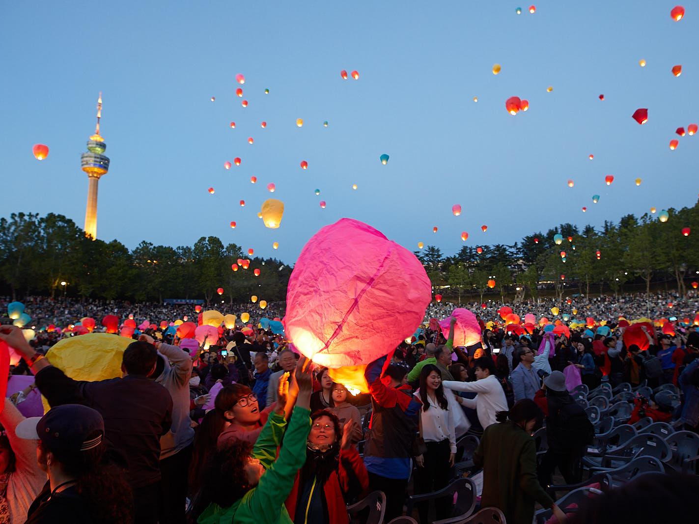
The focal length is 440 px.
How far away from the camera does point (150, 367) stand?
303 cm

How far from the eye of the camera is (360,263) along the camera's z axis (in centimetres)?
207

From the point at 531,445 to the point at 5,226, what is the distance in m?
53.3

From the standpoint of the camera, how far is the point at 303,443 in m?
1.97

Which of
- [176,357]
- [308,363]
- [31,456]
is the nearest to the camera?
[308,363]

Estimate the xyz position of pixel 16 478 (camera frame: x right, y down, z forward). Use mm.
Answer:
(-1816, 1183, 2448)

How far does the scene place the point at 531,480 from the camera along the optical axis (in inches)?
112

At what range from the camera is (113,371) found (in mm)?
3258

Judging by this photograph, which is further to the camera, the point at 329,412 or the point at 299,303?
the point at 329,412

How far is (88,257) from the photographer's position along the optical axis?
1936 inches

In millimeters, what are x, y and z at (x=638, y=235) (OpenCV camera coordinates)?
(32645, -2923, 47876)

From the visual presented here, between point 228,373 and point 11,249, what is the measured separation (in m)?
47.7

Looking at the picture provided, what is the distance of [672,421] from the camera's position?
5613mm

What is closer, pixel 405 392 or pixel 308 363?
pixel 308 363

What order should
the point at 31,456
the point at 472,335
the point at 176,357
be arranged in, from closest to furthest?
the point at 31,456
the point at 176,357
the point at 472,335

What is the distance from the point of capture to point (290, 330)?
2.15 meters

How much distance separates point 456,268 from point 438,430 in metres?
65.2

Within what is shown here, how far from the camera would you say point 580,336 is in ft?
47.2

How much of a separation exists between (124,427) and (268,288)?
6047 centimetres

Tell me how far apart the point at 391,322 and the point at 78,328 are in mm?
16932

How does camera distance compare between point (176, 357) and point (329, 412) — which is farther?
point (176, 357)

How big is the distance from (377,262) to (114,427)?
6.79 ft

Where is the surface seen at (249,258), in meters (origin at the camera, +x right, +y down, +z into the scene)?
(-16.88, -0.56, 74.62)
